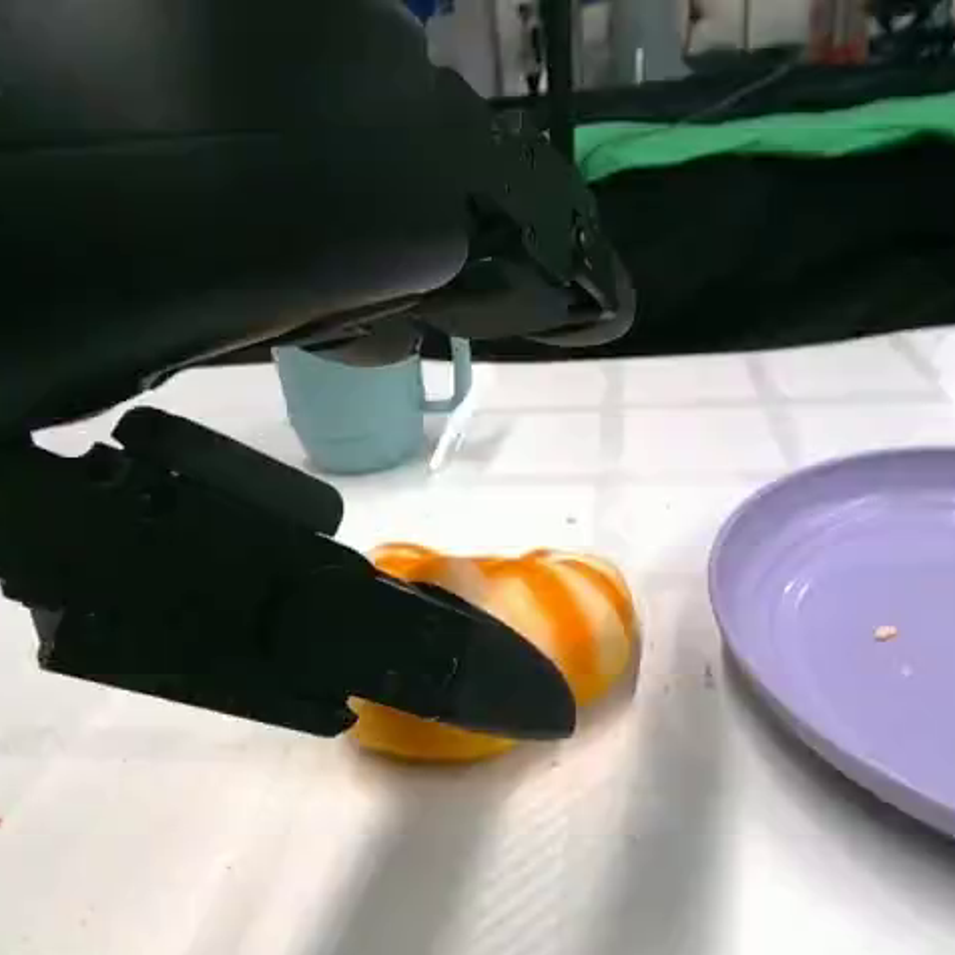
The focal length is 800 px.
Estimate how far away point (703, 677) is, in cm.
25.6
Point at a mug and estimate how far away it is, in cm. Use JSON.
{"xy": [362, 402], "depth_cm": 39.9}
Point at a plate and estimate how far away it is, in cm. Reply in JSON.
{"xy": [953, 643], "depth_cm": 25.3}
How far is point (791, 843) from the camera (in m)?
0.199
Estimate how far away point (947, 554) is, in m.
0.288
